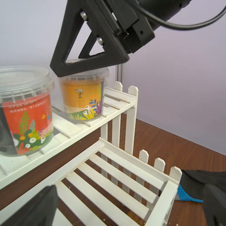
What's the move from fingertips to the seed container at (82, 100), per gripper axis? Roughly 5.3 centimeters left, 1.0 centimeters up and 10.3 centimeters forward.
